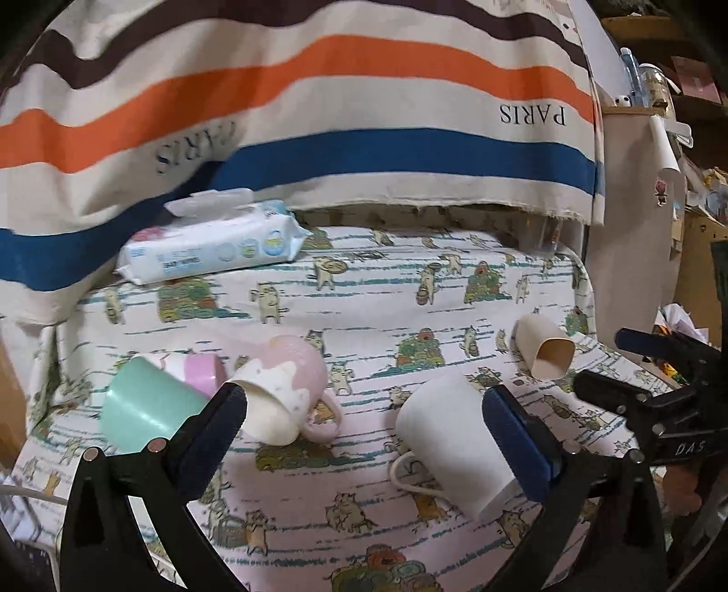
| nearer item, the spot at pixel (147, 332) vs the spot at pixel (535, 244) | the spot at pixel (147, 332) |
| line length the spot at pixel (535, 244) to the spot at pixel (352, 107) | 14.5 inches |
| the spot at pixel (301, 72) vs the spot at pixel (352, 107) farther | the spot at pixel (352, 107) |
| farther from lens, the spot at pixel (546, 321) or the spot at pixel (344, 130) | the spot at pixel (546, 321) |
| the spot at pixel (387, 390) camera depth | 13.3 inches |
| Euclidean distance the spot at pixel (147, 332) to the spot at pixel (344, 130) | 13.9 inches |
